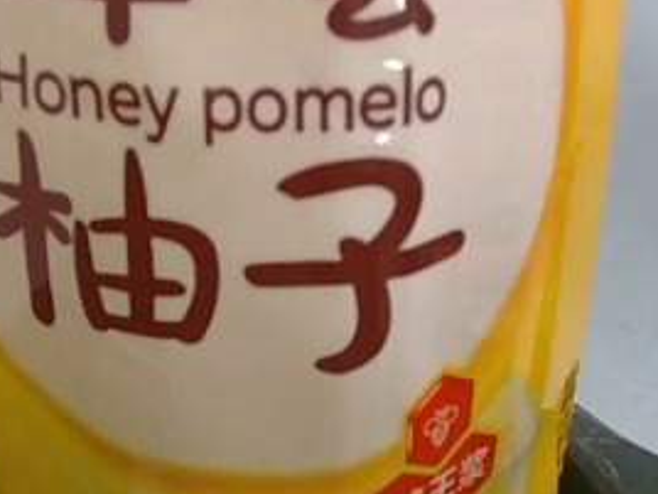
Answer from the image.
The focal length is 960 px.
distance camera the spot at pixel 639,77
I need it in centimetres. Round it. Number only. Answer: 45
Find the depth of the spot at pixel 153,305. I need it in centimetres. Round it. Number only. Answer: 7
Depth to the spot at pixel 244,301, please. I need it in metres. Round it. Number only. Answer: 0.07
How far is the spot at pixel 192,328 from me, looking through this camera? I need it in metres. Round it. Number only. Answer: 0.07
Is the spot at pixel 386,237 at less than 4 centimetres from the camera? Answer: No
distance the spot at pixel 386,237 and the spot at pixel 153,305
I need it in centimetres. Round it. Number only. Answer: 2
